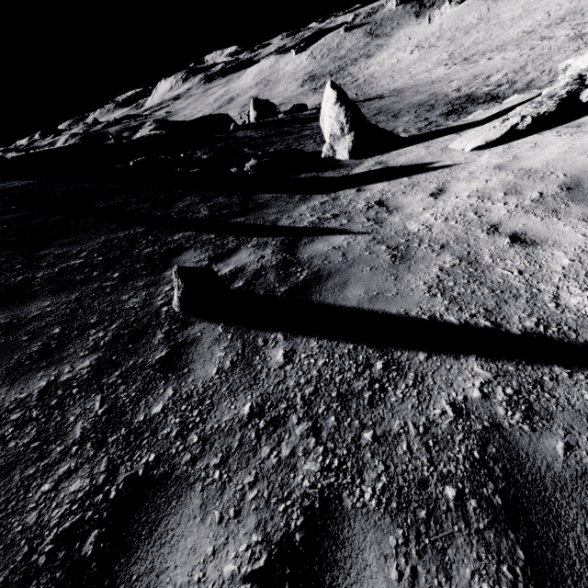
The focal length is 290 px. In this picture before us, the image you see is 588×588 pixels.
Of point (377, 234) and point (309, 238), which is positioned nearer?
point (377, 234)

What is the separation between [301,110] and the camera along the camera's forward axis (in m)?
36.4

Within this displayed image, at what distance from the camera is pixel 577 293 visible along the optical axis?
273 cm

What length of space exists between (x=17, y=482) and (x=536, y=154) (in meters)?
7.90

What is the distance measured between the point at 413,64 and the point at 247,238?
68.4 metres

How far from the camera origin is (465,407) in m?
2.00

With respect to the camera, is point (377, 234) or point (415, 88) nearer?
point (377, 234)

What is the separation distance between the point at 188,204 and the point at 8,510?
7146mm

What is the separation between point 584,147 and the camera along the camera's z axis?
15.5 feet

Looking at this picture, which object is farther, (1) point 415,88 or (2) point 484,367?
(1) point 415,88

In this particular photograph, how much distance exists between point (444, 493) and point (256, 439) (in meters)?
1.15

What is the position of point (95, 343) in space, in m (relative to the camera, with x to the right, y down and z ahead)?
(-2.12, 0.52, 3.13)

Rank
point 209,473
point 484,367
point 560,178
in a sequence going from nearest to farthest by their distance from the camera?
1. point 209,473
2. point 484,367
3. point 560,178

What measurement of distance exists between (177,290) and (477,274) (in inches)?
133

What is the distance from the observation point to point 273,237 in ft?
17.3

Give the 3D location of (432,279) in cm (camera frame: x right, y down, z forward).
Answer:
(158, -16, 336)

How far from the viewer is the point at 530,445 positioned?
1.74 meters

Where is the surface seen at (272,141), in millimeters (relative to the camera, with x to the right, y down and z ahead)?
(-1334, -9455, 18172)

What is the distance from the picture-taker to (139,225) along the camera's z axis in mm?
6496

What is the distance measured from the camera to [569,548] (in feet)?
4.42

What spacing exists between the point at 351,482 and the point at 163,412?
1499 millimetres

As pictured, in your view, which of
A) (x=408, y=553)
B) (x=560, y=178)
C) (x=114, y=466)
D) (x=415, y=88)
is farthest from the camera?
(x=415, y=88)

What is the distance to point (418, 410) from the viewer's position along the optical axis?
2.04m
